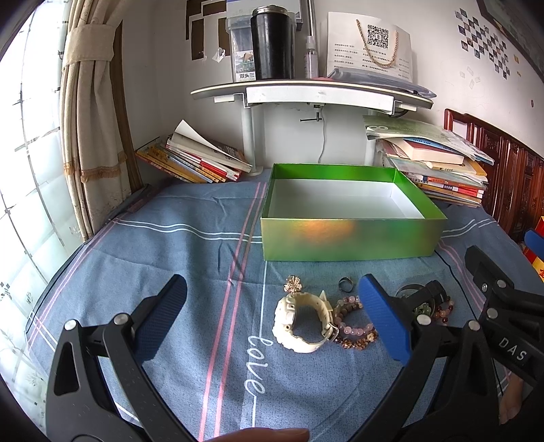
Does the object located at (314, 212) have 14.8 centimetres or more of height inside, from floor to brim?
no
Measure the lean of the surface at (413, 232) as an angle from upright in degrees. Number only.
1
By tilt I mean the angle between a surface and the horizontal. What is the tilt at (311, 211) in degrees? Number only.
2
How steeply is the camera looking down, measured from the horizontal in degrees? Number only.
34
